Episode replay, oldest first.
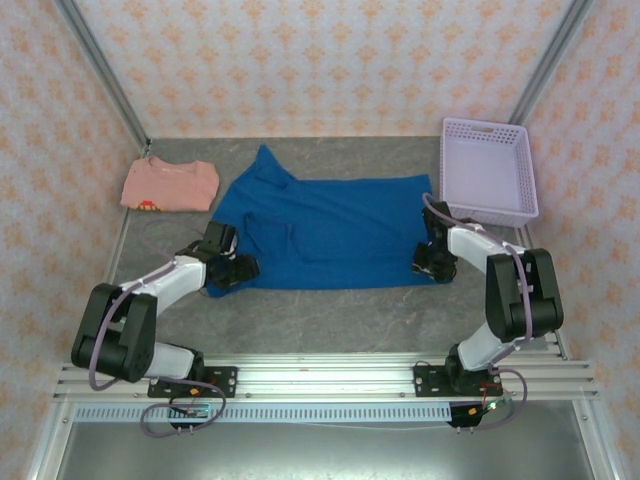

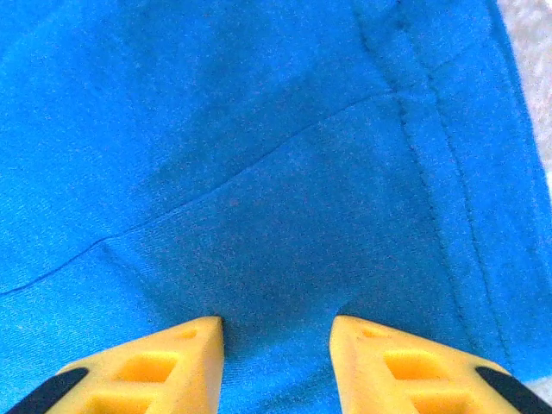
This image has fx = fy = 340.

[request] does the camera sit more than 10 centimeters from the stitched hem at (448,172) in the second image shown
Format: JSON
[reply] {"answer": false}
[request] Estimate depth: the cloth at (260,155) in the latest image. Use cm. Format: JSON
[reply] {"answer_cm": 7.8}
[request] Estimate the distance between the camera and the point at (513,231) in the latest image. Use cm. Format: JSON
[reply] {"answer_cm": 8.1}
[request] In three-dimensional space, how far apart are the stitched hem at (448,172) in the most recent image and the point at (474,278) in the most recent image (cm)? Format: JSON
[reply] {"answer_cm": 3.0}
